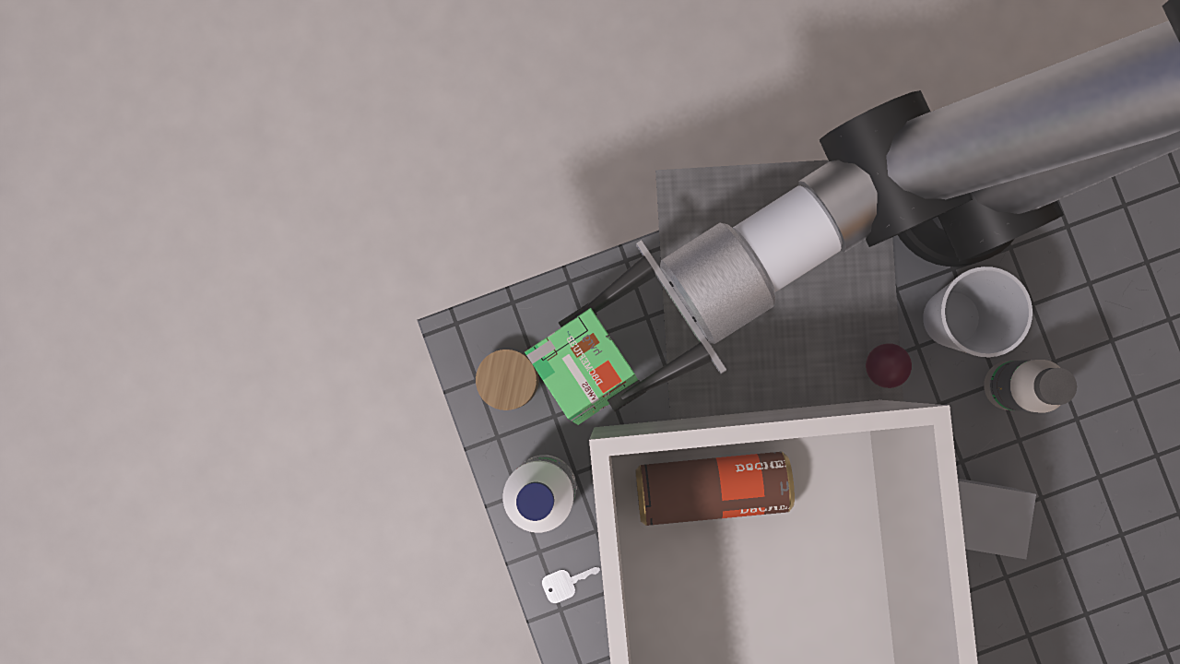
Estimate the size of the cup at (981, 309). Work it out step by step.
Actual size: about 8.2 cm
Opposite edges: (934, 295), (1030, 325)
Size in the image = sqrt((1030 - 934)^2 + (325 - 295)^2) = 101 px
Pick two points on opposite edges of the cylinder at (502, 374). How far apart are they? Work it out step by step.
Actual size: about 5.3 cm
Opposite edges: (489, 355), (523, 405)
Size in the image = sqrt((523 - 489)^2 + (405 - 355)^2) = 60 px
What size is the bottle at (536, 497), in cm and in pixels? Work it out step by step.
Actual size: about 6.7 cm
Opposite edges: (513, 521), (568, 466)
Size in the image = sqrt((568 - 513)^2 + (521 - 466)^2) = 78 px
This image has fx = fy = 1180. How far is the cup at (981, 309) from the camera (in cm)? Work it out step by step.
Distance = focal length * actual size / size in the image = 1180 * 8.2 / 101 = 95.8 cm
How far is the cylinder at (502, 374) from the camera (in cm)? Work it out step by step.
Distance = focal length * actual size / size in the image = 1180 * 5.3 / 60 = 104.2 cm
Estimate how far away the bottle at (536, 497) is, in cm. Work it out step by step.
Distance = focal length * actual size / size in the image = 1180 * 6.7 / 78 = 101.4 cm
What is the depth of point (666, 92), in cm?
168.8
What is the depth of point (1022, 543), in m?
1.000
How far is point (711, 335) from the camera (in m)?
0.936
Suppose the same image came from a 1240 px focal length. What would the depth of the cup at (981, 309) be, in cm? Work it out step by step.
Distance = focal length * actual size / size in the image = 1240 * 8.2 / 101 = 100.7 cm
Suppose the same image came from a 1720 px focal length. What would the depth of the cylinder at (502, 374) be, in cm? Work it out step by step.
Distance = focal length * actual size / size in the image = 1720 * 5.3 / 60 = 151.9 cm
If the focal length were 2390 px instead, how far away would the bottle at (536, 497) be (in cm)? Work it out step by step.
Distance = focal length * actual size / size in the image = 2390 * 6.7 / 78 = 205.3 cm
